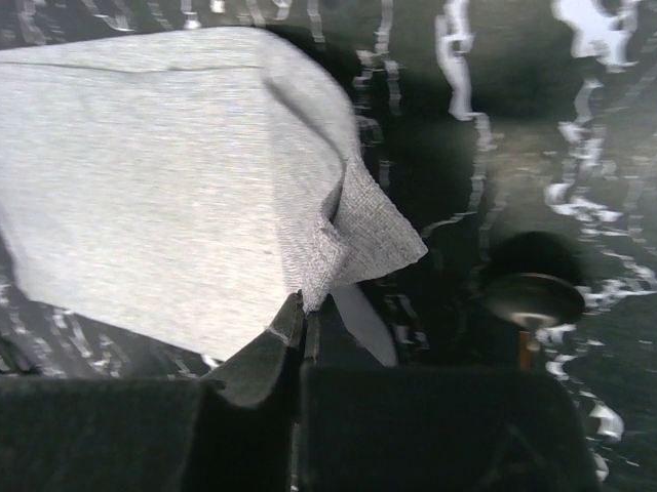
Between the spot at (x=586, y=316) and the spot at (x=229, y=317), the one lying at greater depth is the spot at (x=229, y=317).
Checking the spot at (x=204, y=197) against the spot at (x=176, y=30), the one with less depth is the spot at (x=176, y=30).
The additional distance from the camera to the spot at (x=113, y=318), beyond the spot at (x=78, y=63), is 15.3 cm.
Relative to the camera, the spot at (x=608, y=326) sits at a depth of 22.4 cm.
